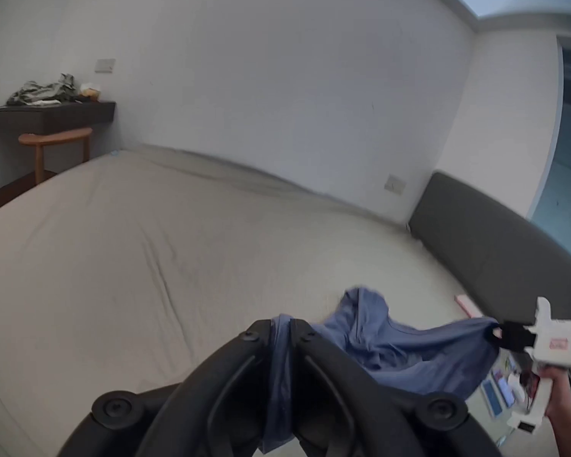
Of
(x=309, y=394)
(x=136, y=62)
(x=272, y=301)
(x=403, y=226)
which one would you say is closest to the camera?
(x=309, y=394)

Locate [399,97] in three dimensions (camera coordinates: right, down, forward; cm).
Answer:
(75.1, -85.8, 113.1)

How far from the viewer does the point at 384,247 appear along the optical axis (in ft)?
3.277

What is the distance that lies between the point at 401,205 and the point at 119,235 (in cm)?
169.3

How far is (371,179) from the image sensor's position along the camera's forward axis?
1.393m

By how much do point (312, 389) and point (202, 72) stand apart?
142.1 cm

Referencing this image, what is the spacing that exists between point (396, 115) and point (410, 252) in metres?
0.884

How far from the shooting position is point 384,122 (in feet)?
3.970

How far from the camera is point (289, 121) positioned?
118.3cm

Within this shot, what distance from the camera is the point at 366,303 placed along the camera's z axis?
18.42 inches

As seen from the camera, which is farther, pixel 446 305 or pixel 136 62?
pixel 136 62

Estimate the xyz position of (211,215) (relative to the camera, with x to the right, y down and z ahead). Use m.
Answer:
(-0.244, -0.042, 0.687)

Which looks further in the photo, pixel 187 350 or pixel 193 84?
pixel 193 84

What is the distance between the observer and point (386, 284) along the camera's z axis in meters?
0.700

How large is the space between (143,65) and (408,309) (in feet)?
6.007

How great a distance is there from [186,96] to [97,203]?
0.898 m

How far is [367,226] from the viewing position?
117.5 centimetres

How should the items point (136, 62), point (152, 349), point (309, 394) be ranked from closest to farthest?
point (309, 394) < point (152, 349) < point (136, 62)

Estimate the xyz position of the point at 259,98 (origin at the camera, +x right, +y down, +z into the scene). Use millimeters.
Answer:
(-144, -749, 1105)

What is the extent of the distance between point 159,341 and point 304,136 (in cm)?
124.3

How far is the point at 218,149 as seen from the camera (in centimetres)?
122.6

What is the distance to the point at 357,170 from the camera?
1.357m
